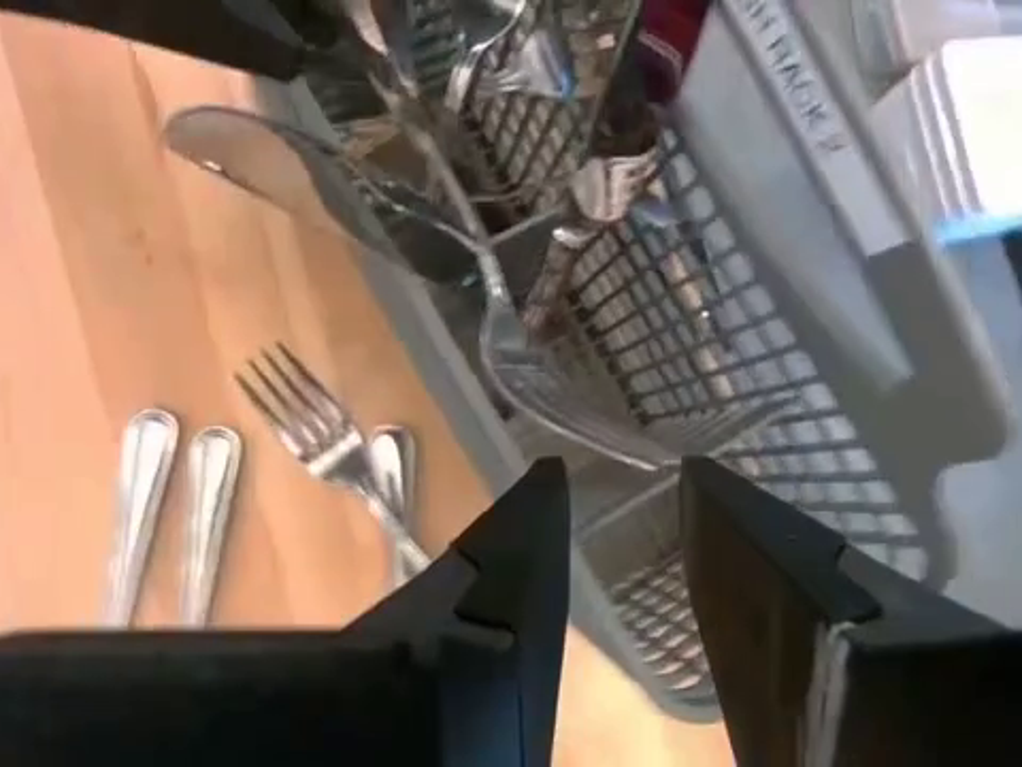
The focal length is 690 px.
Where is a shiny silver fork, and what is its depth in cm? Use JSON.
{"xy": [309, 418], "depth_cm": 31.0}
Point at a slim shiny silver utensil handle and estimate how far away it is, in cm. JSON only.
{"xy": [152, 427], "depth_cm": 29.2}
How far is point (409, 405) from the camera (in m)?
0.321
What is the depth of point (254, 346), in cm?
30.8
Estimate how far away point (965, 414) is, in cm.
16.5
